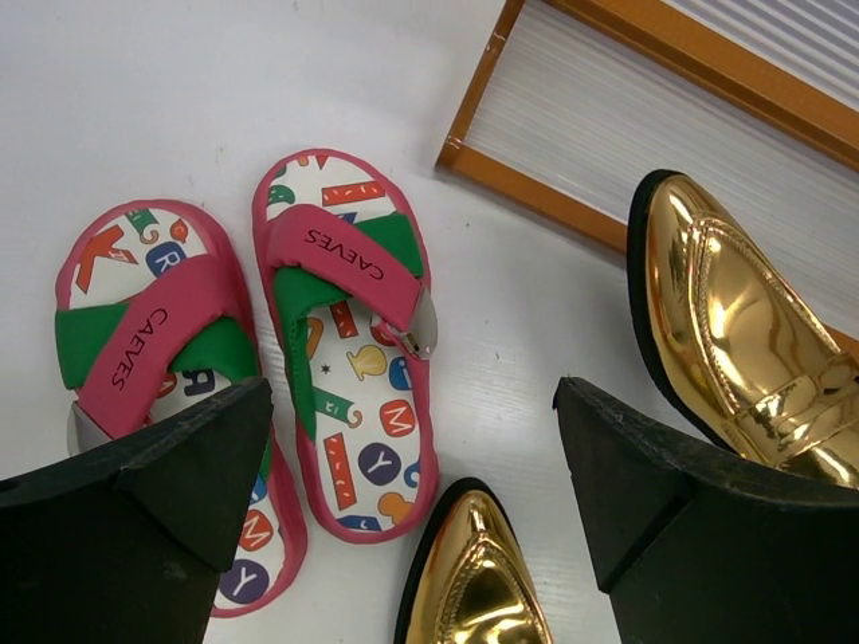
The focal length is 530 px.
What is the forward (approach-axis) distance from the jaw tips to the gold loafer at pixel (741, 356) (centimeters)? 7.5
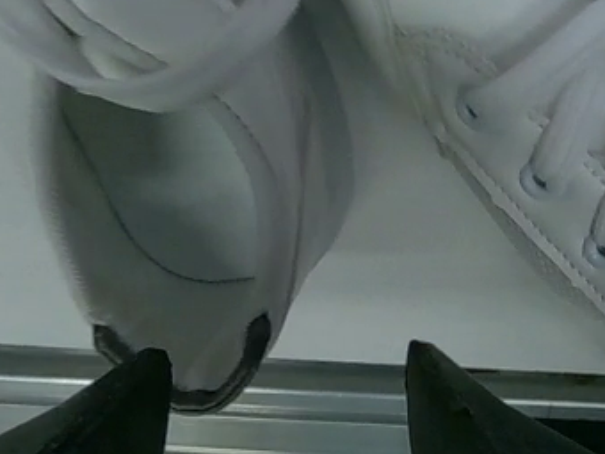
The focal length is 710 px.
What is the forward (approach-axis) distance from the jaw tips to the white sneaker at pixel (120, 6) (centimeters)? 2.0
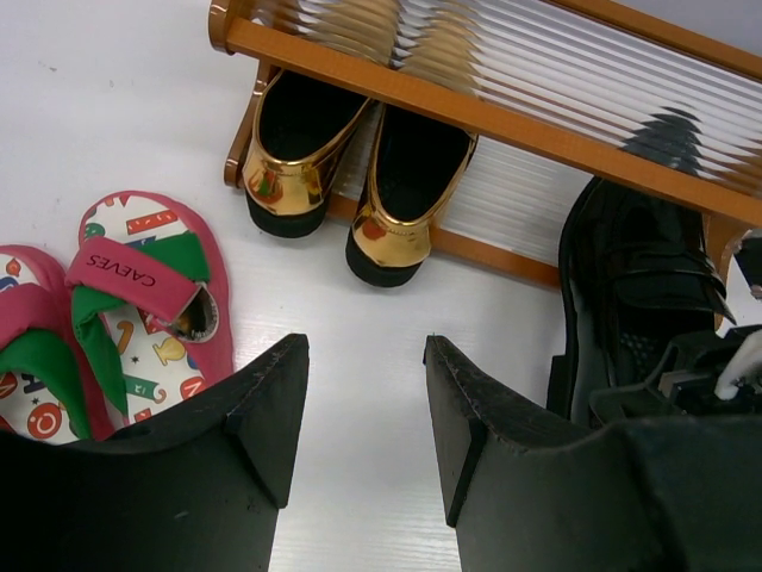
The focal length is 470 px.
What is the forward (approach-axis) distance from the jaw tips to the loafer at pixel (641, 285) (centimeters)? 13.4
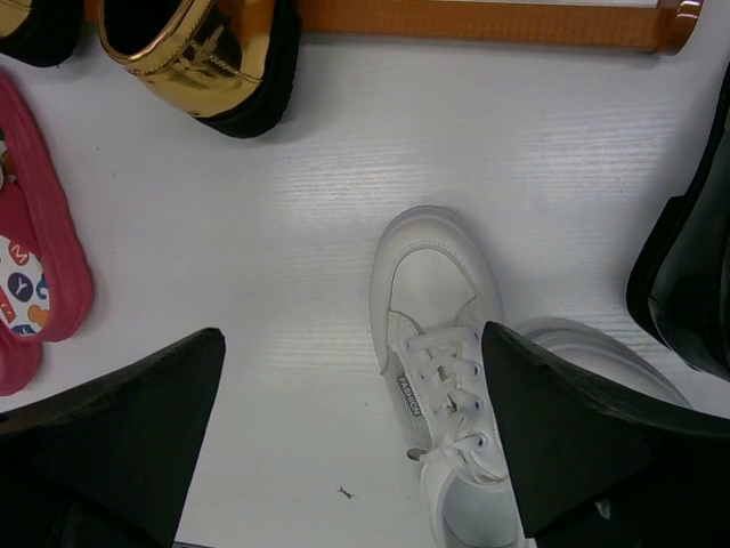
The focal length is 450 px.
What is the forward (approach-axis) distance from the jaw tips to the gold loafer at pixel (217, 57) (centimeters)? 15.2
